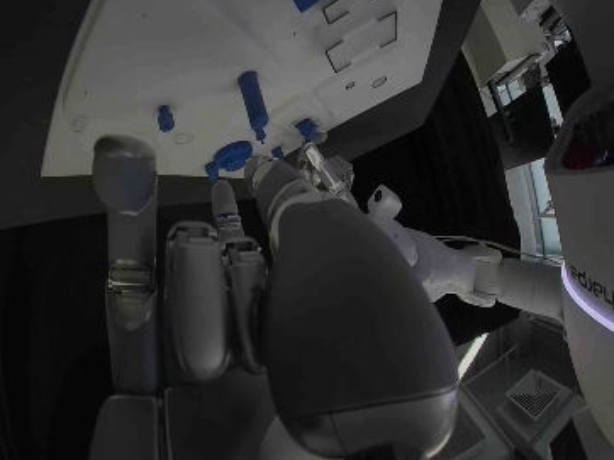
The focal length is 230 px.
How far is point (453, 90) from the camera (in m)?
1.10
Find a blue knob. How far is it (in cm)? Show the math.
Pixel: (233, 158)
Edge pixels: (206, 170), (251, 148)
Size in the image = √((251 - 206)² + (170 - 148)²) = 50 px
Actual size ≈ 7.7 cm
Depth = focal length · actual size / size in the image = 230 · 7.7 / 50 = 35.4 cm
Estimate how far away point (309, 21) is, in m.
0.15
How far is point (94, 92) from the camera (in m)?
0.11
